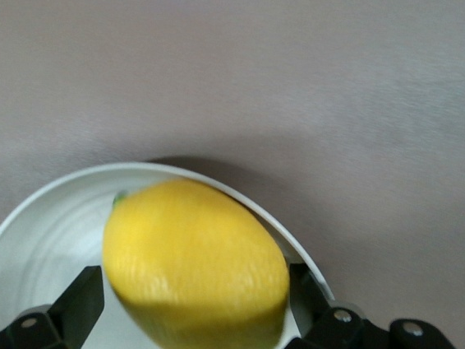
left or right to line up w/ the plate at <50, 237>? Left.
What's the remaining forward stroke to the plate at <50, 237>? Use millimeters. 8 mm.
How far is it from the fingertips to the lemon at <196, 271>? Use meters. 0.047 m.
